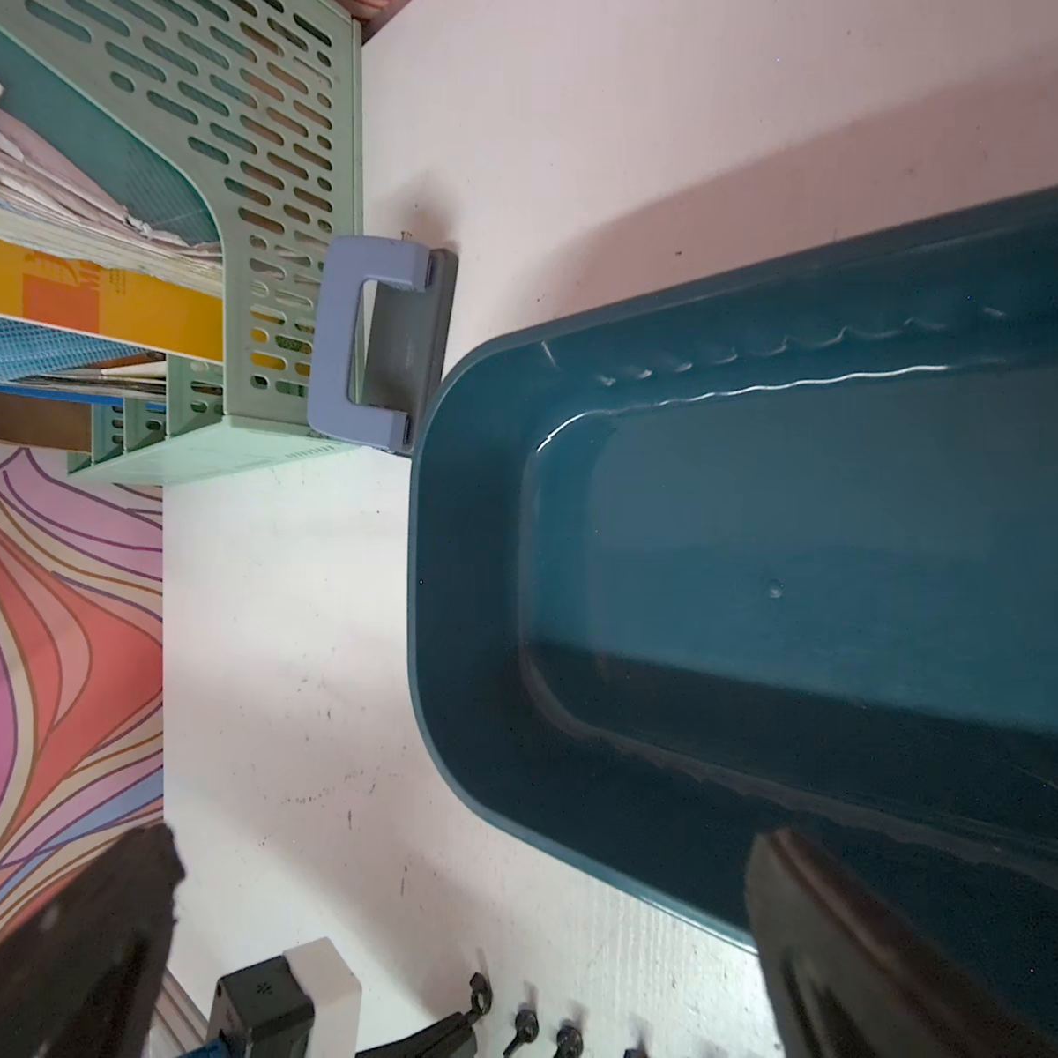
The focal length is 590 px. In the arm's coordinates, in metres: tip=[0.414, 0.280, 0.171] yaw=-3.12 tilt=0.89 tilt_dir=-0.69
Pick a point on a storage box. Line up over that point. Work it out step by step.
Storage box: at (847, 567)
Spot straight below the gripper: (782, 708)
Gap right in the image ≈ 0.022 m
Gap up in the image ≈ 0.047 m
Image right, in the arm's axes = (cos(yaw), sin(yaw)) = (cos(-3.12), sin(-3.12)) = (-1.000, -0.022)
Image up, in the arm's axes = (-sin(yaw), cos(yaw)) = (0.022, -1.000)
Move = gap right × image right + gap up × image up = 0.022 × (-1.000, -0.022) + 0.047 × (0.022, -1.000) = (-0.021, -0.047) m
Target = tip + move = (0.414, 0.280) + (-0.021, -0.047) = (0.393, 0.233) m
Distance to move = √((-0.021)² + (-0.047)²) = 0.051 m
Lined up to begin with (within 0.02 m)? 0.051 ≥ 0.02, so no
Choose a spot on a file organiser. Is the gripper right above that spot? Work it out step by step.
File organiser: at (280, 182)
Spot straight below the gripper: (782, 708)
Gap right in the image ≈ -0.244 m
Gap up in the image ≈ 0.255 m
Image right, in the arm's axes = (cos(yaw), sin(yaw)) = (cos(-3.12), sin(-3.12)) = (-1.000, -0.022)
Image up, in the arm's axes = (-sin(yaw), cos(yaw)) = (0.022, -1.000)
Move = gap right × image right + gap up × image up = -0.244 × (-1.000, -0.022) + 0.255 × (0.022, -1.000) = (0.250, -0.250) m
Target = tip + move = (0.414, 0.280) + (0.250, -0.250) = (0.664, 0.030) m
Distance to move = √(0.250² + (-0.250)²) = 0.354 m
Lined up (within 0.02 m)? 0.354 ≥ 0.02, so no
